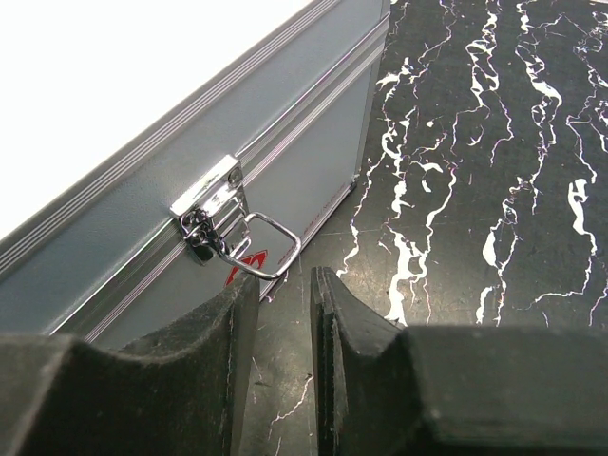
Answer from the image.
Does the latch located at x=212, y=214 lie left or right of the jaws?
Hmm, left.
